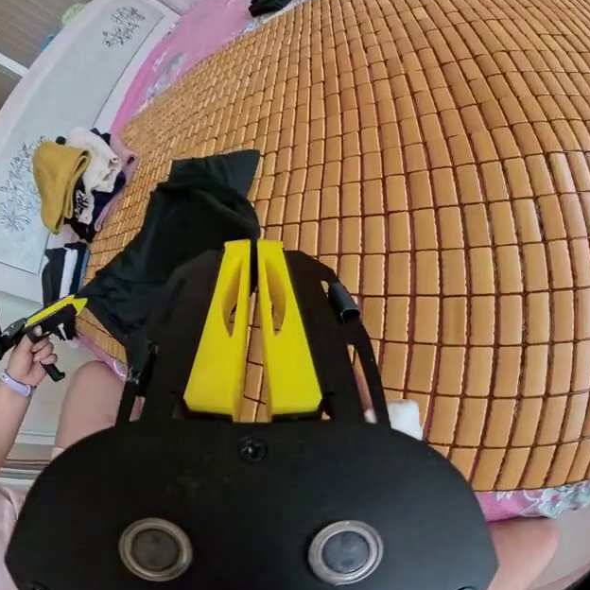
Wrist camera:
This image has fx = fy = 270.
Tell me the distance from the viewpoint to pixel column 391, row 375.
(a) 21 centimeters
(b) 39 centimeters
(a) 21 centimeters

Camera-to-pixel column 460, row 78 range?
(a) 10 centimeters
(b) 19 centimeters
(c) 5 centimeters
(b) 19 centimeters

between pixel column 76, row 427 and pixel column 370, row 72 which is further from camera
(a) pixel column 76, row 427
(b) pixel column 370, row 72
(a) pixel column 76, row 427

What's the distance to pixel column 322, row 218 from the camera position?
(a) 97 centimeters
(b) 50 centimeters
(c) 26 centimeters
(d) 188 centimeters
(c) 26 centimeters

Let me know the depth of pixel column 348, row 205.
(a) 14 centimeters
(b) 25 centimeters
(b) 25 centimeters

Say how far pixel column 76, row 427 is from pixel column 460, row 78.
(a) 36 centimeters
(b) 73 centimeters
(b) 73 centimeters

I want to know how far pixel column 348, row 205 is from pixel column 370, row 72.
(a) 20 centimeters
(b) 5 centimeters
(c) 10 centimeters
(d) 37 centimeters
(a) 20 centimeters

